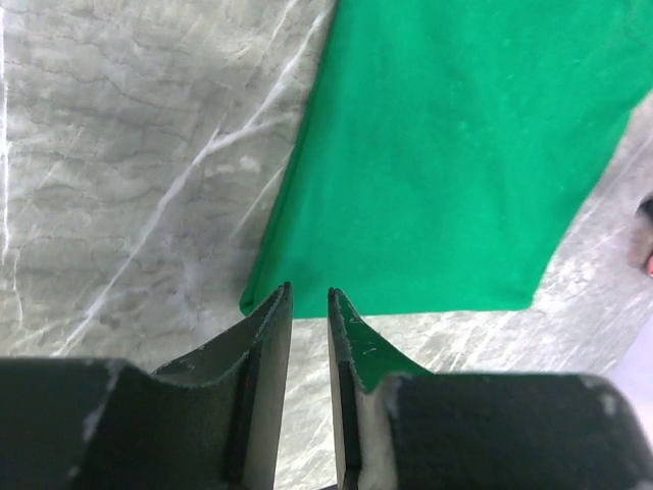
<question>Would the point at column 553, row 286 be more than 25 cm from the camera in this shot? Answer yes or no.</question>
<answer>Yes.</answer>
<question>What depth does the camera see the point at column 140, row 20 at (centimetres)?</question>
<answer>About 11.4 cm.</answer>
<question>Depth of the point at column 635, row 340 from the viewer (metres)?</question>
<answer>About 0.673 m.</answer>
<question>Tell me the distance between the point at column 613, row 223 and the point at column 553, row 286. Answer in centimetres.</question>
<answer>About 8.7 cm.</answer>
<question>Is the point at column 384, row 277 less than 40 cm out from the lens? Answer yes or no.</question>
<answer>Yes.</answer>
